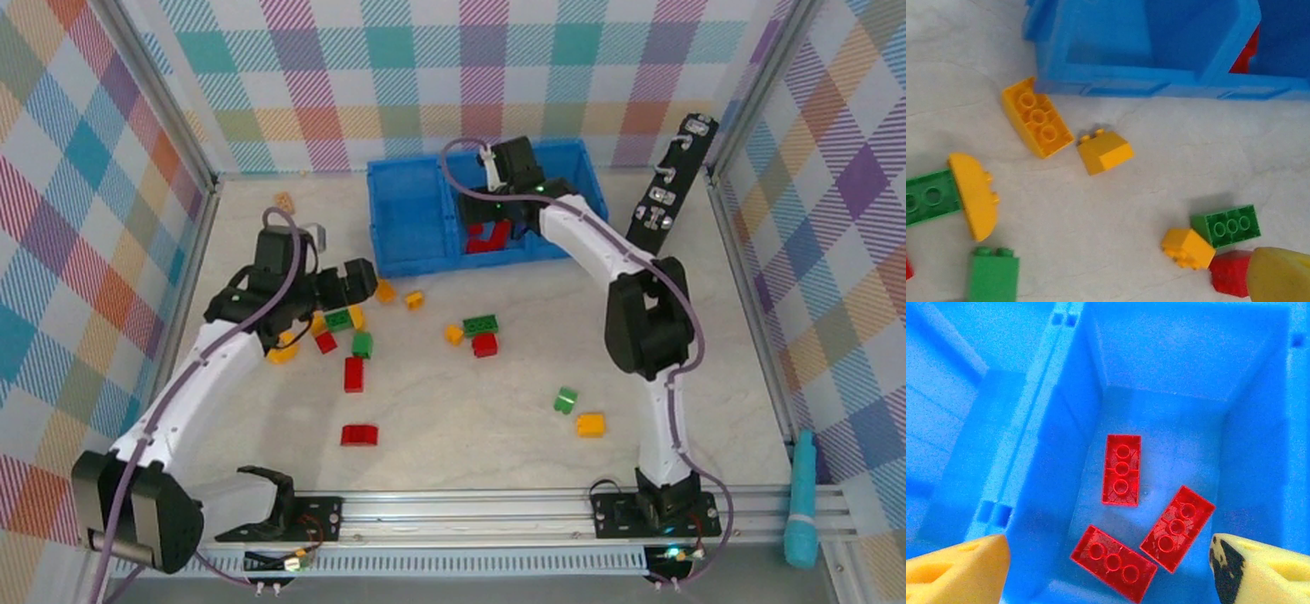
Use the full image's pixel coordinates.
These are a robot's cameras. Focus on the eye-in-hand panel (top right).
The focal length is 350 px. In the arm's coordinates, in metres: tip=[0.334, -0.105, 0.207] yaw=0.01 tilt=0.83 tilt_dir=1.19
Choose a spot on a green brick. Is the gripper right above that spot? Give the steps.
Green brick: at (992, 283)
Where the gripper would land: (982, 253)
Gap right in the picture ≈ 0.008 m
Gap up in the picture ≈ -0.019 m
Picture right, in the arm's axes = (cos(yaw), sin(yaw)) = (cos(0.01), sin(0.01)) = (1.000, 0.010)
Picture up, in the arm's axes = (-sin(yaw), cos(yaw)) = (-0.010, 1.000)
Move = gap right × picture right + gap up × picture up = 0.008 × (1.000, 0.010) + (-0.019) × (-0.010, 1.000) = (0.008, -0.019) m
Goal = tip + move = (0.334, -0.105) + (0.008, -0.019) = (0.342, -0.124) m
Length of the move = √(0.008² + (-0.019)²) = 0.021 m
Lined up (within 0.02 m)? 0.021 ≥ 0.02, so no
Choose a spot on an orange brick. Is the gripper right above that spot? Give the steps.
Orange brick: at (1037, 116)
Where the gripper would land: (982, 253)
Gap right in the picture ≈ 0.040 m
Gap up in the picture ≈ 0.107 m
Picture right, in the arm's axes = (cos(yaw), sin(yaw)) = (cos(0.01), sin(0.01)) = (1.000, 0.010)
Picture up, in the arm's axes = (-sin(yaw), cos(yaw)) = (-0.010, 1.000)
Move = gap right × picture right + gap up × picture up = 0.040 × (1.000, 0.010) + 0.107 × (-0.010, 1.000) = (0.039, 0.107) m
Goal = tip + move = (0.334, -0.105) + (0.039, 0.107) = (0.373, 0.002) m
Length of the move = √(0.039² + 0.107²) = 0.114 m
Lined up (within 0.02 m)? 0.114 ≥ 0.02, so no
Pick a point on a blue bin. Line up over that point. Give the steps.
Blue bin: at (1146, 83)
Where the gripper would land: (982, 253)
Gap right in the picture ≈ 0.124 m
Gap up in the picture ≈ 0.136 m
Picture right, in the arm's axes = (cos(yaw), sin(yaw)) = (cos(0.01), sin(0.01)) = (1.000, 0.010)
Picture up, in the arm's axes = (-sin(yaw), cos(yaw)) = (-0.010, 1.000)
Move = gap right × picture right + gap up × picture up = 0.124 × (1.000, 0.010) + 0.136 × (-0.010, 1.000) = (0.123, 0.137) m
Goal = tip + move = (0.334, -0.105) + (0.123, 0.137) = (0.457, 0.032) m
Length of the move = √(0.123² + 0.137²) = 0.184 m
Lined up already (within 0.02 m)? 0.184 ≥ 0.02, so no
